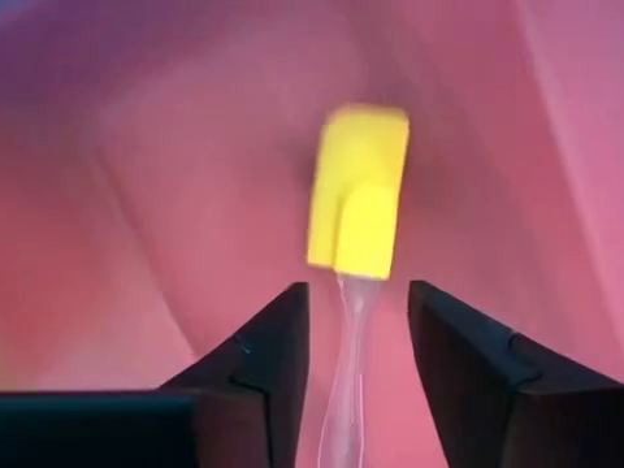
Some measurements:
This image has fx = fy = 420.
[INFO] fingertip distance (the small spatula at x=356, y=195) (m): 0.046
